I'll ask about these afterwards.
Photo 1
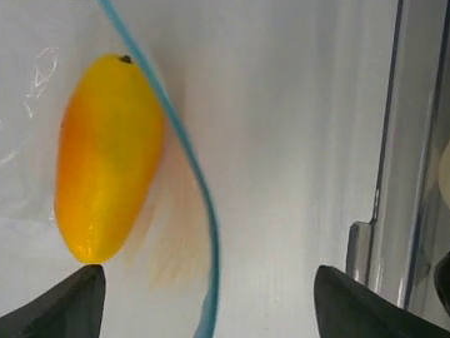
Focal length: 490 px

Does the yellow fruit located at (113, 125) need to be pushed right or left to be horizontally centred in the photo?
right
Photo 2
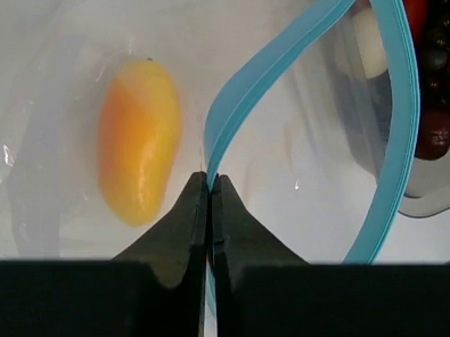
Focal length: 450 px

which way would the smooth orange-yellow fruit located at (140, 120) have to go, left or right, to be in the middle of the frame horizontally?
right
